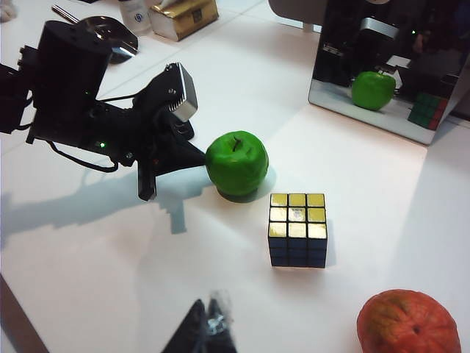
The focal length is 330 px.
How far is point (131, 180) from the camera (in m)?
0.484
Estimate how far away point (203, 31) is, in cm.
79.8
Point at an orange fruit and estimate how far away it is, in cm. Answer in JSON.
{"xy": [400, 320], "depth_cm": 24.8}
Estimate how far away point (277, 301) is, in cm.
33.9
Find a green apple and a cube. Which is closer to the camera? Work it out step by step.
Green apple: at (237, 161), depth: about 39.0 cm
Cube: at (297, 232), depth: about 32.2 cm
Compare the depths: 32.2 < 39.0
Closer to the camera: cube
